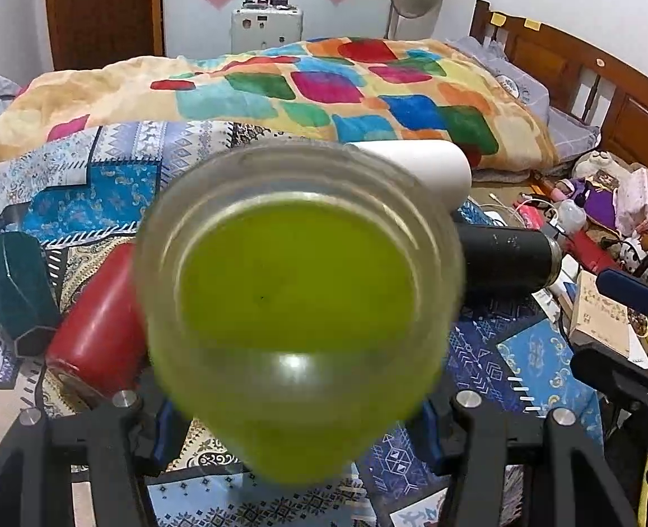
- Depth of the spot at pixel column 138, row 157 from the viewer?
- It's about 0.446 m away.
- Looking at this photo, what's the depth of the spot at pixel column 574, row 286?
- The spot at pixel column 574, row 286 sits about 0.508 m away.
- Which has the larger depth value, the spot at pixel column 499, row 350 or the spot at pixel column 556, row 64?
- I'd go with the spot at pixel column 556, row 64.
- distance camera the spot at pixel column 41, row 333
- I'd estimate 0.185 m.
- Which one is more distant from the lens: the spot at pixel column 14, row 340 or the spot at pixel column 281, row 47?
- The more distant is the spot at pixel column 281, row 47.
